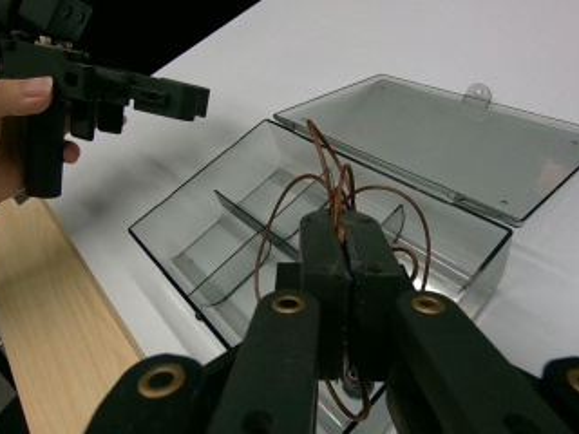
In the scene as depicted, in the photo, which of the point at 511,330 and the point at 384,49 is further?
the point at 384,49

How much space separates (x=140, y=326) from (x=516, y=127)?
287 mm

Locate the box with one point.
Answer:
(478,263)

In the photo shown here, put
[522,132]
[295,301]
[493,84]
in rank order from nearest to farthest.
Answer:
[295,301], [522,132], [493,84]

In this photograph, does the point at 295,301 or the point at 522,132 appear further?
the point at 522,132

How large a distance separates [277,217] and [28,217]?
311 mm

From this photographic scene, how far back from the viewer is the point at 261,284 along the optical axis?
0.24 metres

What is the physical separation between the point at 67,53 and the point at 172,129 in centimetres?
15.8

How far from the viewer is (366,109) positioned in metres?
0.33

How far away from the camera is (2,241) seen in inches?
16.26

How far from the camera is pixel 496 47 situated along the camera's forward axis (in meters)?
0.33

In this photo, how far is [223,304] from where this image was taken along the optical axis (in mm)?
245

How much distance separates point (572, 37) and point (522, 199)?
20.8 centimetres

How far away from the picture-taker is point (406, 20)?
405 millimetres

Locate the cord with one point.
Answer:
[330,170]

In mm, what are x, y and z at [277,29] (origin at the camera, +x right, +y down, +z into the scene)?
(-14, -232, 487)

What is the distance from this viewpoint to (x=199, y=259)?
0.907 feet

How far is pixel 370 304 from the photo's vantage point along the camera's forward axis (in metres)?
0.07

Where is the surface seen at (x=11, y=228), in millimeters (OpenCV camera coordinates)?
(-296, 13, 424)
